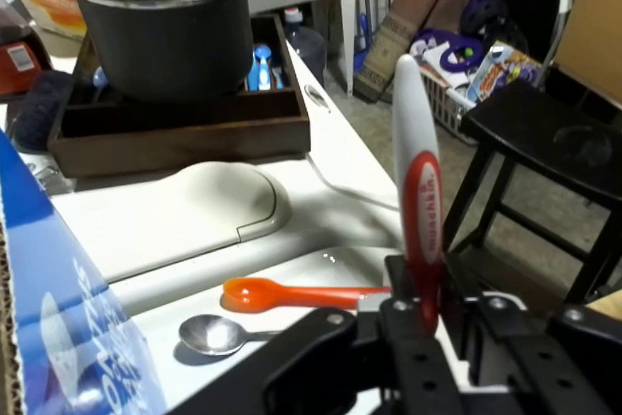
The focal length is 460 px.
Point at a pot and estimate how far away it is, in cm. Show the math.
Position in the image: (169, 57)
Edge pixels: (94, 51), (252, 51)
Size in the image = 252 − 94 = 158 px
Physical size ≈ 18.0 cm
Depth = focal length × physical size ÷ size in the image = 460 × 18.0 ÷ 158 = 52.4 cm
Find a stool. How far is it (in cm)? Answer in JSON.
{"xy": [589, 151], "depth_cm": 101.2}
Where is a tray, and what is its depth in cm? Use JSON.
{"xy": [186, 148], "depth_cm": 55.0}
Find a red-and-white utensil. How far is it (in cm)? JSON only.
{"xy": [421, 194], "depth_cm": 14.8}
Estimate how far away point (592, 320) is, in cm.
11.7
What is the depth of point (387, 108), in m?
2.42
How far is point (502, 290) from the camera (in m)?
1.58
